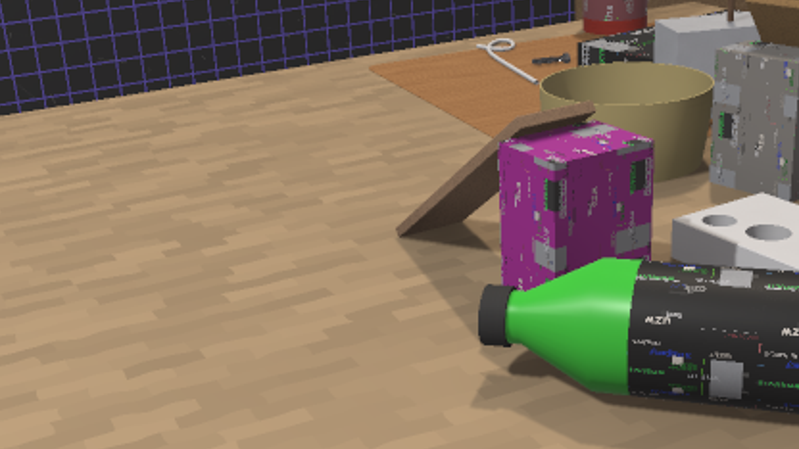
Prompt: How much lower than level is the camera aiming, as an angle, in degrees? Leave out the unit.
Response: 21

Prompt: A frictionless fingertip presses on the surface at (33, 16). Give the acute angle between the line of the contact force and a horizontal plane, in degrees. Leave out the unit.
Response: 0

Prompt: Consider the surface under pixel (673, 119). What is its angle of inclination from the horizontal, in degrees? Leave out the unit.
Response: 86

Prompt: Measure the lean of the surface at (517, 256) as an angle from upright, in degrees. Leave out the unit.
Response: 0

